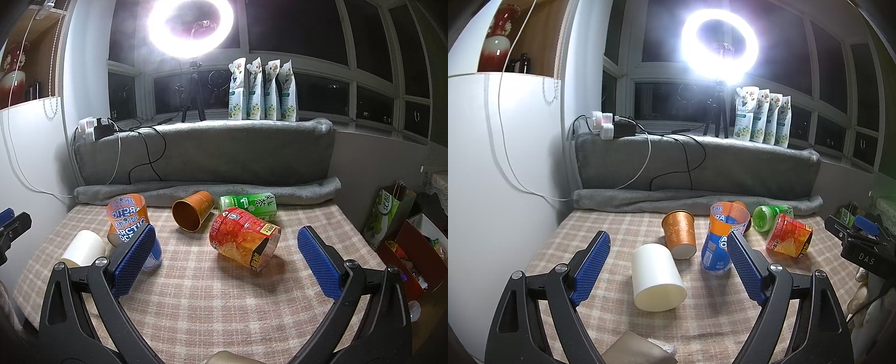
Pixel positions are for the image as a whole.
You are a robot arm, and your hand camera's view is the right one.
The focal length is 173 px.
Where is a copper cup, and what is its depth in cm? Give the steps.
Location: (680, 233)
Edges: (664, 236), (695, 233)
Span in pixels = sqrt((695 - 664)**2 + (236 - 233)**2) = 31 px
Actual span ~ 6.0 cm
Distance = focal length * actual span / span in pixels = 173 * 6.0 / 31 = 33.5 cm
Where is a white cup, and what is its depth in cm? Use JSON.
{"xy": [657, 277], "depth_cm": 20.0}
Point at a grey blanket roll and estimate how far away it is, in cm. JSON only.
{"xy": [693, 200], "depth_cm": 46.5}
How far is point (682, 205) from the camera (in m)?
0.463
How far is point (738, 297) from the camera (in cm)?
23.2
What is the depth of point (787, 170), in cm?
46.7
